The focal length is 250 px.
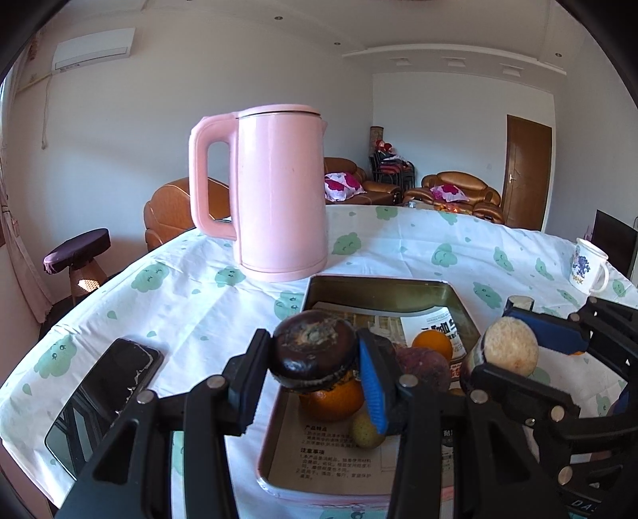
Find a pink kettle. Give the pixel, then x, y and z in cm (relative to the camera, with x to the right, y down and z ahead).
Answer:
(279, 192), at (-4.0, -9.9, 28.7)

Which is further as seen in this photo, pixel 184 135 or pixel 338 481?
pixel 184 135

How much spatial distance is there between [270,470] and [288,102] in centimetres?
338.6

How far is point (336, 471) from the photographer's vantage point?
0.11m

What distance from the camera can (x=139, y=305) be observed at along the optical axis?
9.57 inches

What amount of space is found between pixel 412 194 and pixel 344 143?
4.602ft

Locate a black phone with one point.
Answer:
(104, 395)

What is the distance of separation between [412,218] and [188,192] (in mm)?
1134

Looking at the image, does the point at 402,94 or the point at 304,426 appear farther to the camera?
the point at 402,94

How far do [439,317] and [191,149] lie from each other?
343mm

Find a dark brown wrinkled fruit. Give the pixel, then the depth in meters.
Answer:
[314,349], 0.100 meters

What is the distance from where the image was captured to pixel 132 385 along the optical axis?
0.486ft

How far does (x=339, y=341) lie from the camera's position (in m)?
0.10

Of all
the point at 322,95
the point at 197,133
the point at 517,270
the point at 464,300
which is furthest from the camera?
the point at 322,95

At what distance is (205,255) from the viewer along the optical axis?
369mm

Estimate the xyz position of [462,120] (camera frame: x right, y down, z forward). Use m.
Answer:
(2.563, -2.605, 2.968)

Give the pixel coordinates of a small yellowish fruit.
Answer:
[365, 429]

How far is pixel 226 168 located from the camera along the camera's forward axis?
2.31 meters

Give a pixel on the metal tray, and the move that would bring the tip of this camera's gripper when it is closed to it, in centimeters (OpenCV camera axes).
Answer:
(383,286), offset (7.3, -2.2, 11.1)

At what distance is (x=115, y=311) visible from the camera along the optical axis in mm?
217

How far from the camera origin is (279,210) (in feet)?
0.97

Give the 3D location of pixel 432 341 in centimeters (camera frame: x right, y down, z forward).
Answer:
(9.7, 5.5, 17.5)

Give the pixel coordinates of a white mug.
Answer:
(588, 270)
